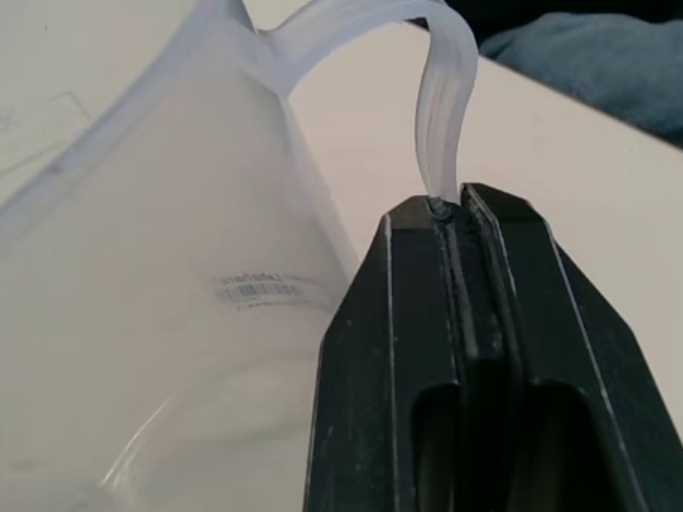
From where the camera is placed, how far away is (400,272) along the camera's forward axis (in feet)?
0.219

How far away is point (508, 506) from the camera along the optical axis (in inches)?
2.58

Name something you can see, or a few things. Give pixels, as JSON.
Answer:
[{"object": "clear cup", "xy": [78, 239]}]

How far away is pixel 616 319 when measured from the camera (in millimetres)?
62

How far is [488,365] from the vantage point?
0.194 feet

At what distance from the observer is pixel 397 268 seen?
67 millimetres

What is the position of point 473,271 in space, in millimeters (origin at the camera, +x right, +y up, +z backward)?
(15, -2, -68)

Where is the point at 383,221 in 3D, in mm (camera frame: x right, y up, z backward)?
(5, 4, -75)

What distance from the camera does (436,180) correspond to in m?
0.086

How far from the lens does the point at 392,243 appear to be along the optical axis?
0.232 feet

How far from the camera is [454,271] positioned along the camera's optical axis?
0.223 ft
